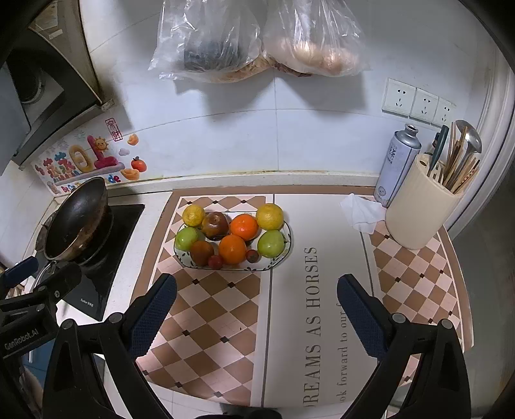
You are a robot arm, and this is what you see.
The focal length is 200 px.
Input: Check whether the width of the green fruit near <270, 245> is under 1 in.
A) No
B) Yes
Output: A)
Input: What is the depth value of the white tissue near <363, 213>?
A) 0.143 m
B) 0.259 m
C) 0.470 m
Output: C)
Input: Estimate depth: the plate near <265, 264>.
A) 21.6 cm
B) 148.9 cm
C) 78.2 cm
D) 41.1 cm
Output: D)
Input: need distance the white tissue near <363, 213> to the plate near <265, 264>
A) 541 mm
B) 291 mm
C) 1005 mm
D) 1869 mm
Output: B)
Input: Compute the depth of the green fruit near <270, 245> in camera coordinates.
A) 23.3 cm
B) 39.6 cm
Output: B)
